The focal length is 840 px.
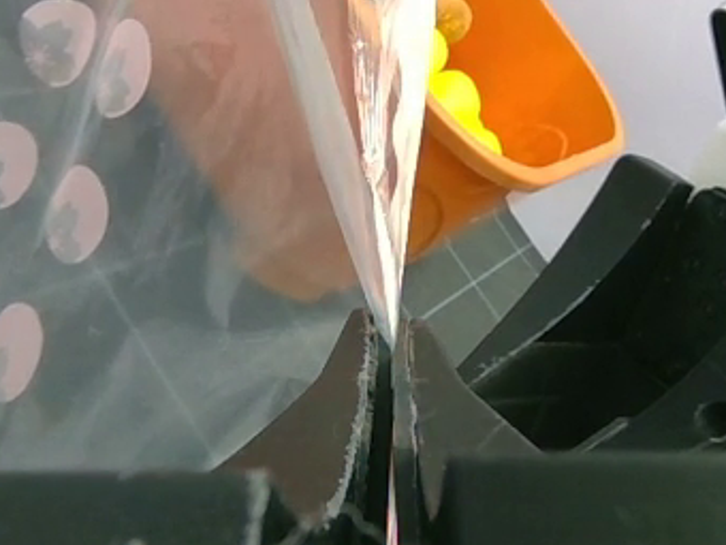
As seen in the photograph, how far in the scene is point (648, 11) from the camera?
0.722 m

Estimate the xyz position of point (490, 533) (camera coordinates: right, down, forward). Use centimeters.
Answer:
(0.6, 1.2, 3.7)

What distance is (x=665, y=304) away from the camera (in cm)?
21.8

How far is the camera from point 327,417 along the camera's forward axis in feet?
0.331

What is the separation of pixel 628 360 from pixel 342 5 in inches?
6.21

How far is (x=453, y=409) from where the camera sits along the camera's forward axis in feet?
0.333

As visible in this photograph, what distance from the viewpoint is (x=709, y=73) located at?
709 mm

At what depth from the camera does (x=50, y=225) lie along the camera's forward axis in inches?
9.52

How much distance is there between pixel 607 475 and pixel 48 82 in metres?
0.249

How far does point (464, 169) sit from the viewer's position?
0.404 m

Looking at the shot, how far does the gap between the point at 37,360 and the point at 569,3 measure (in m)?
0.649

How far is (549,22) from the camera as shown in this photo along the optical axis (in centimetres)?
59.9

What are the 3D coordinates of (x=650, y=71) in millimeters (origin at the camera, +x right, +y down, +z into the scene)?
(259, -181, 734)

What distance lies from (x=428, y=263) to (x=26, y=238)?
41.6cm

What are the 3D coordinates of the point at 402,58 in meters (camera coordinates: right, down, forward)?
(0.005, -0.025, 0.098)

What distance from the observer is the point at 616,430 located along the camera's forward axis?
0.625 ft

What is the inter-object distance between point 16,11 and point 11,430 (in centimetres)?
12.4
